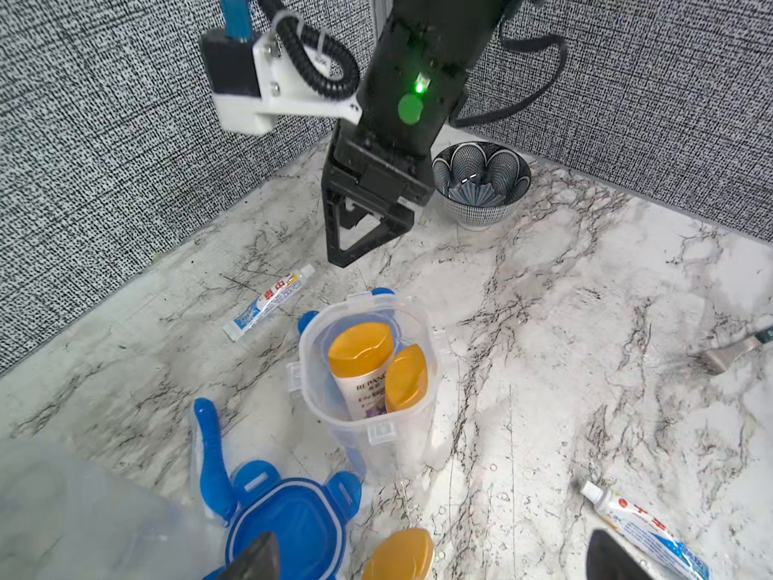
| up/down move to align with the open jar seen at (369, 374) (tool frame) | 34 mm down |
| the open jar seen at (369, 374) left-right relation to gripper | Left |
